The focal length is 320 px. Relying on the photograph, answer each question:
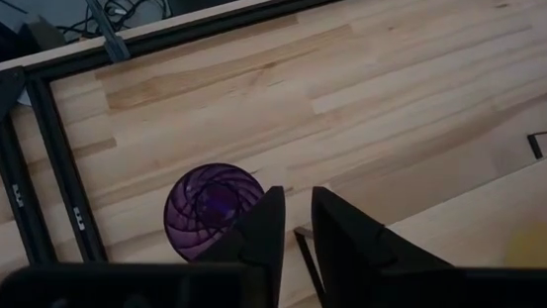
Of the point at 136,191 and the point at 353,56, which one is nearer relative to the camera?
the point at 136,191

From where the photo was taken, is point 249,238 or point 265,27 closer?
point 249,238

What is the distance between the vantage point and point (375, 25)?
19.49 inches

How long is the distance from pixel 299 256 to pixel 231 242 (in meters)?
0.397

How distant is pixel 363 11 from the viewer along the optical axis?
1.619 ft

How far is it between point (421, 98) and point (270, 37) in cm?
25.2

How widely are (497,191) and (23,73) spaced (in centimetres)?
56.4

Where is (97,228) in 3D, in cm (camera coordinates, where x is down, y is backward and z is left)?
(9.3, -40.0, 22.2)

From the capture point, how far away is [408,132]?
48.8 centimetres

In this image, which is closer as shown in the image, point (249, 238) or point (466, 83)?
point (249, 238)

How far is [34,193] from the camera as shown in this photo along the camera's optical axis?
0.383 meters

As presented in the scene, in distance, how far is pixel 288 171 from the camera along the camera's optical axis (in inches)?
17.80

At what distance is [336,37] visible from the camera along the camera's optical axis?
48.2cm

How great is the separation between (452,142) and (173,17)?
17.91 inches

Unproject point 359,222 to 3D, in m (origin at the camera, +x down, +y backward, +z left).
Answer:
(0.016, -0.077, -0.021)

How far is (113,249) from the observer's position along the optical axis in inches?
15.87

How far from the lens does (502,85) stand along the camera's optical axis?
20.72 inches

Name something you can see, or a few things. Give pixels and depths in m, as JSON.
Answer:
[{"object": "purple cup", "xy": [212, 211], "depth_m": 0.277}]
